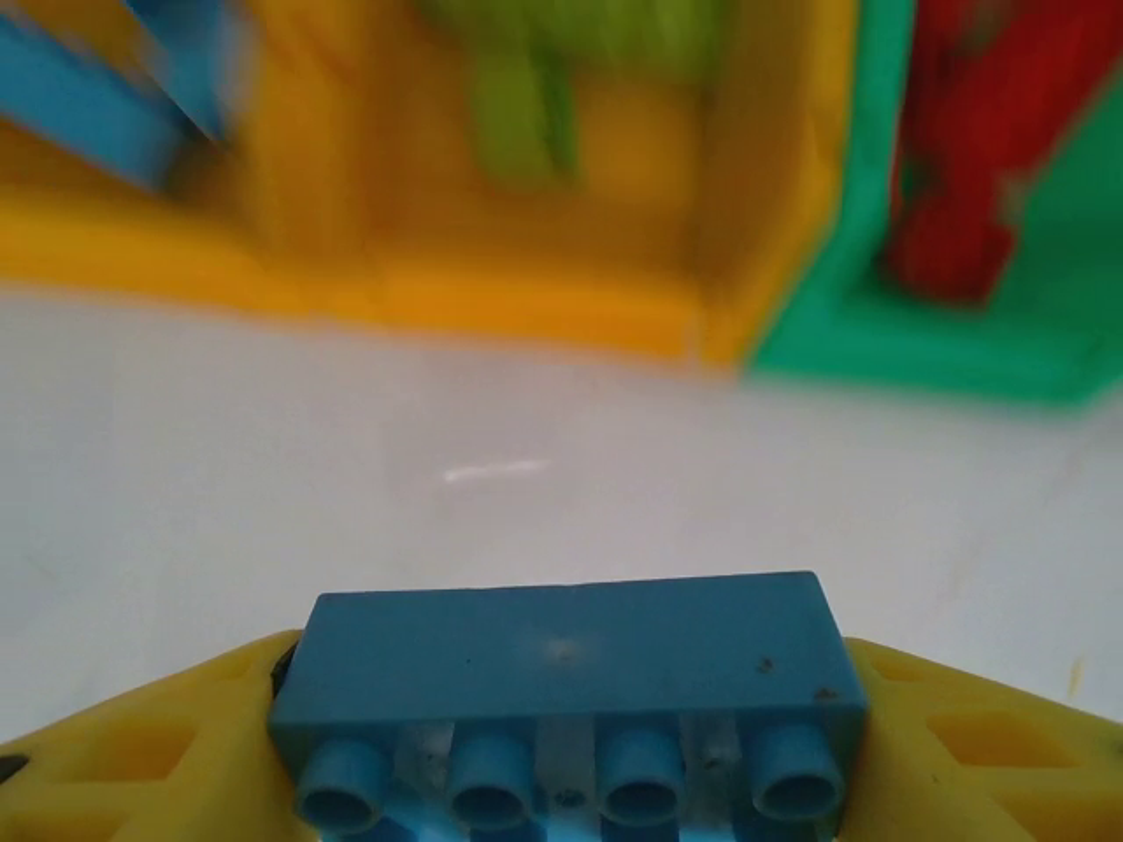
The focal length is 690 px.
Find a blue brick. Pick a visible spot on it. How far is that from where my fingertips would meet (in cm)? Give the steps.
Where the fingertips would meet: at (573, 676), depth ≈ 9.4 cm
Blue brick: at (685, 709), depth ≈ 7.3 cm
Ahead = object depth − fingertip depth = 7.3 − 9.4 = -2.1 cm
Right of the fingertips ≈ 1.2 cm
Down from the fingertips ≈ -0.4 cm
Distance = √(ahead² + right² + down²) = √((-2.1)² + 1.2² + (-0.4)²) = 2.5 cm
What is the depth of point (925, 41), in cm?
20.4
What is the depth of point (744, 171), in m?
0.181
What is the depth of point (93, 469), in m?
0.215
